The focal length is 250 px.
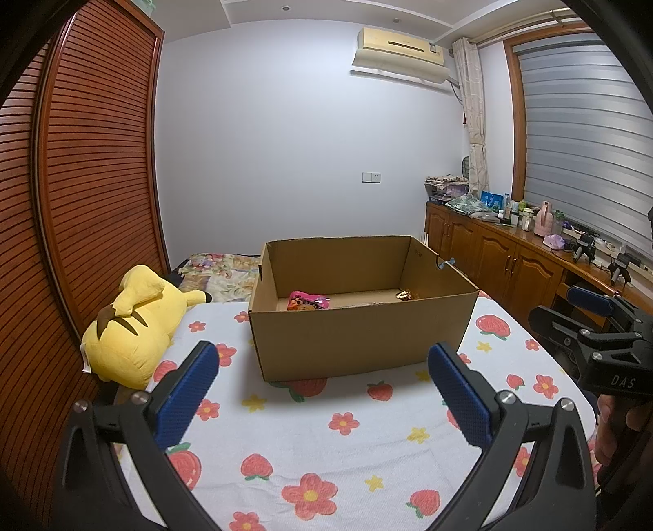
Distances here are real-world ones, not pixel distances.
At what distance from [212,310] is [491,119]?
8.097ft

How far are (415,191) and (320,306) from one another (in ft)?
7.038

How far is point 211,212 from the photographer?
202.9 cm

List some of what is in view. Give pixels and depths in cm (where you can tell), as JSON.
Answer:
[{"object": "wooden sideboard", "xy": [509, 261], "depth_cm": 128.3}, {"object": "slatted wooden wardrobe", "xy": [81, 205]}, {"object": "pink snack packet", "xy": [308, 300], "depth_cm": 46.5}, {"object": "strawberry-print cloth", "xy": [327, 440], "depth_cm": 24.1}, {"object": "open cardboard box", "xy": [358, 339], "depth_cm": 30.3}, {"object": "yellow plush toy", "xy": [135, 327], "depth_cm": 49.2}]

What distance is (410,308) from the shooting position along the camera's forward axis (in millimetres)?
291

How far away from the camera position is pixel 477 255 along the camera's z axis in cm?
160.9

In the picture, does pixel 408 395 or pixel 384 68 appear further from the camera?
pixel 384 68

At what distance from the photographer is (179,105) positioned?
1.557 m

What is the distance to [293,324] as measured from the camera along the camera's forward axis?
0.278 meters

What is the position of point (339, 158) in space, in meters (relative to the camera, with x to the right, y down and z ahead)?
(0.130, -0.973, 2.010)

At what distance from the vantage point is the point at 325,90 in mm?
1730

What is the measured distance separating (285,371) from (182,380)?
26.0 centimetres

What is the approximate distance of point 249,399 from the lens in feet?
0.964

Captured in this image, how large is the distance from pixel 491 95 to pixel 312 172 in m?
1.842

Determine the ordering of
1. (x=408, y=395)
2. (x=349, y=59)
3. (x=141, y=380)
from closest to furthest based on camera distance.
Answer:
1. (x=408, y=395)
2. (x=141, y=380)
3. (x=349, y=59)

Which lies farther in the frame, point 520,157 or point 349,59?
point 349,59

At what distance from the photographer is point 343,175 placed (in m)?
2.078

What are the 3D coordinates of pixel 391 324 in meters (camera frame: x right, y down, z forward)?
(0.084, 0.067, 0.299)
